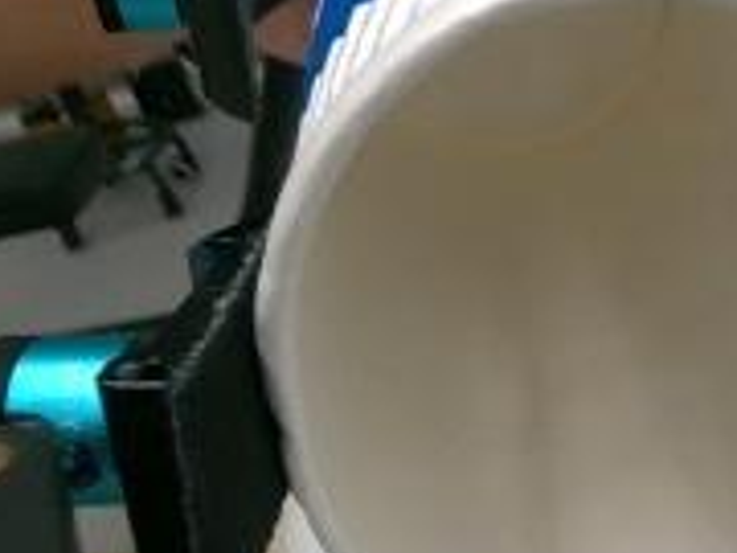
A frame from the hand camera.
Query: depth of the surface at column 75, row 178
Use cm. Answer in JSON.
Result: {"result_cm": 45.4}
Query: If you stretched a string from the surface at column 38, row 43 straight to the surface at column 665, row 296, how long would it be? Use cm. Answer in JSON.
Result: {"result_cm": 29.1}
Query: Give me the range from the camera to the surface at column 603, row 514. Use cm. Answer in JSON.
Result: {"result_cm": 10.8}
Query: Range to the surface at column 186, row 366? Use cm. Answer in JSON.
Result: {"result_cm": 7.7}
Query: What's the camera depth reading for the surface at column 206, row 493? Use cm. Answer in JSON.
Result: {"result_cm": 7.9}
